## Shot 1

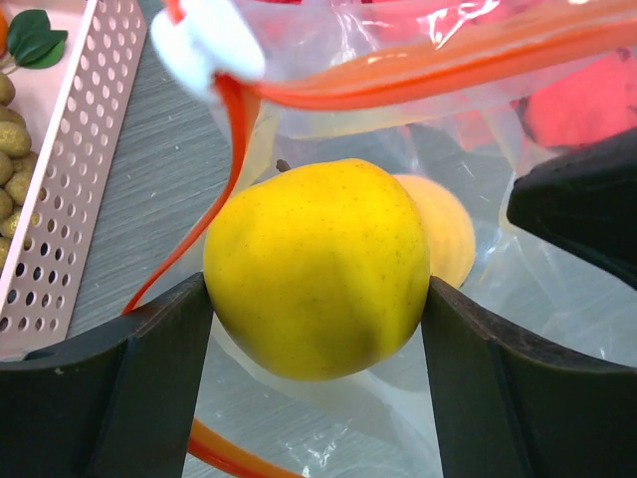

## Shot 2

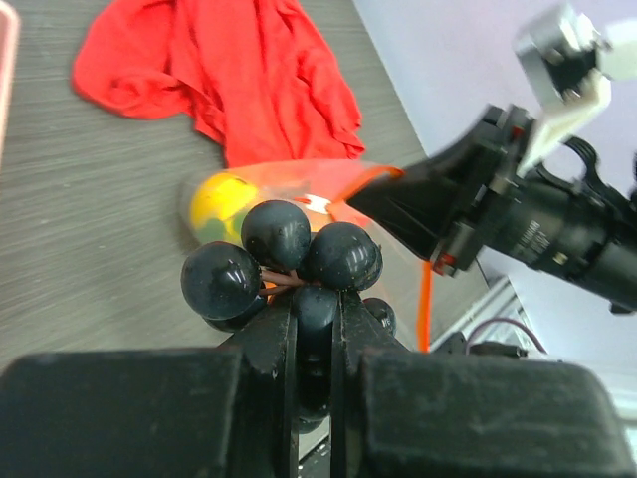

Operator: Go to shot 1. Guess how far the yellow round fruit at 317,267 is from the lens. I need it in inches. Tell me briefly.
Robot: It's roughly 4.3 inches from the lens.
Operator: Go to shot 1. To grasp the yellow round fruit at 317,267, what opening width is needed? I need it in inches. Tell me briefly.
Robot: Somewhere near 2.8 inches.
